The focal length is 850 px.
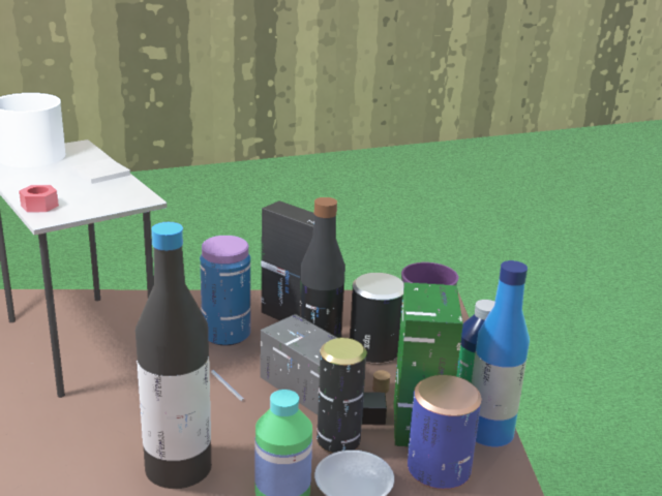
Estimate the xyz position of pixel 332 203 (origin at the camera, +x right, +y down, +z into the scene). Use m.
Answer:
(0.002, -0.058, 1.111)

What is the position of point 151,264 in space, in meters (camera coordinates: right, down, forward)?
(-0.230, 0.021, 1.093)

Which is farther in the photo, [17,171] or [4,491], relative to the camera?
[17,171]

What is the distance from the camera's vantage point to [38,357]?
117.4 cm

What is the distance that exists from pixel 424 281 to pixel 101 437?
50.0cm

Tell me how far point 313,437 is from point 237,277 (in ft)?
0.836

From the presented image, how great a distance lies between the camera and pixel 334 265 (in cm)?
113.1

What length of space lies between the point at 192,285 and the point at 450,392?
6.361ft

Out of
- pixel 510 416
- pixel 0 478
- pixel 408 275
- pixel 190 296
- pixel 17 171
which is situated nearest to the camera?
pixel 190 296

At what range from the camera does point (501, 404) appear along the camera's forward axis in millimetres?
1011

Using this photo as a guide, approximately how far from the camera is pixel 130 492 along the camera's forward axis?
0.942m

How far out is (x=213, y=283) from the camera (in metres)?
1.171

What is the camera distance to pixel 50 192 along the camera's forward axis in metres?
1.005

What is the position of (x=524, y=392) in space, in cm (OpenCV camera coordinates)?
(52.8, 39.3, 232.7)

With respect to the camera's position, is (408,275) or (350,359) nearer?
(350,359)

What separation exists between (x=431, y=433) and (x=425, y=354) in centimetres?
9.0

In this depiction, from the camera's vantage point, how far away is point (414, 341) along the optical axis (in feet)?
3.170

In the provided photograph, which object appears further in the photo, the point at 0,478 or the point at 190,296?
the point at 0,478

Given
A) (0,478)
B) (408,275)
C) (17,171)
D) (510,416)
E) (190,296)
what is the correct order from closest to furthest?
(190,296), (0,478), (510,416), (17,171), (408,275)

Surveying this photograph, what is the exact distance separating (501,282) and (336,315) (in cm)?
27.5

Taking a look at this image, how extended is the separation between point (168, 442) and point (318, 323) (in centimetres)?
30.6

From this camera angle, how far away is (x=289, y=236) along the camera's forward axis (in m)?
1.215

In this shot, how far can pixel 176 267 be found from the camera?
859 millimetres
